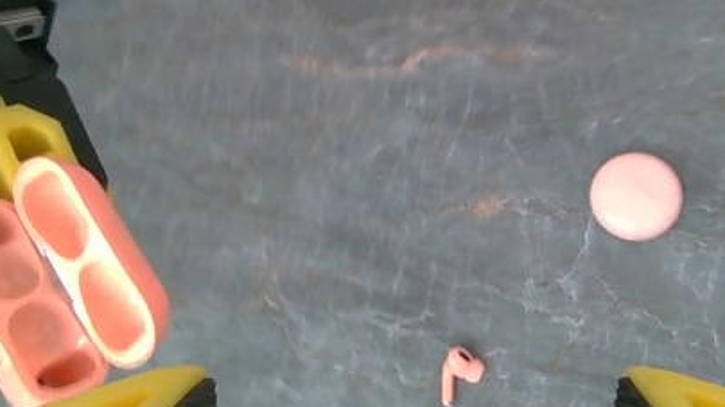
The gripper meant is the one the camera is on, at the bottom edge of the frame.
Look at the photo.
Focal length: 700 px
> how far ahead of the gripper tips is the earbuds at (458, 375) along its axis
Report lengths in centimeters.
22.2 centimeters
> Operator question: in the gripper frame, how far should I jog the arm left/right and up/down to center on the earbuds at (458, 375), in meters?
right 0.025 meters, down 0.217 meters
